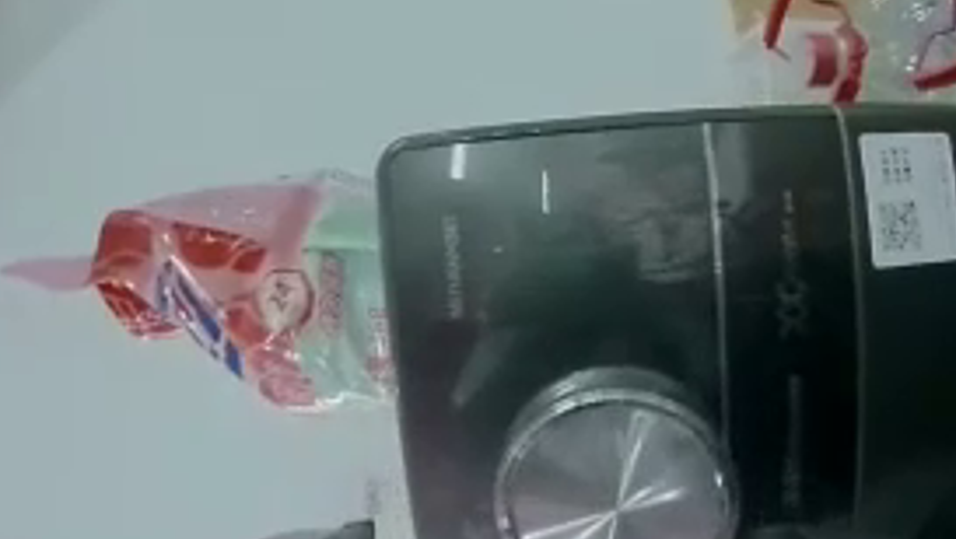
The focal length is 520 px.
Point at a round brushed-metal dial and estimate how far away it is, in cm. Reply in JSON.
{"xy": [614, 488], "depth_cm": 12.8}
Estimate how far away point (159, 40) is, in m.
0.888
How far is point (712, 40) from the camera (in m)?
0.880
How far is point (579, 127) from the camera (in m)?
0.147
